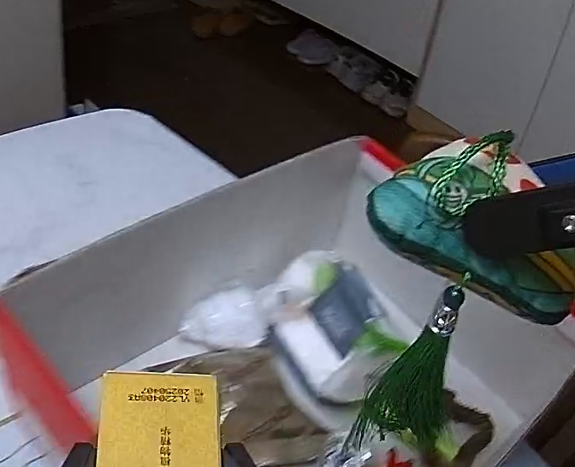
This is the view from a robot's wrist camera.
How far is the spot at 90,55 from me, looking through this camera (m)?
2.31 meters
Can you tell how far the spot at 206,67 is from the camera (m)?
2.38 meters
For the spot at 254,10 and the spot at 442,28, whose distance to the camera is larger?
The spot at 254,10
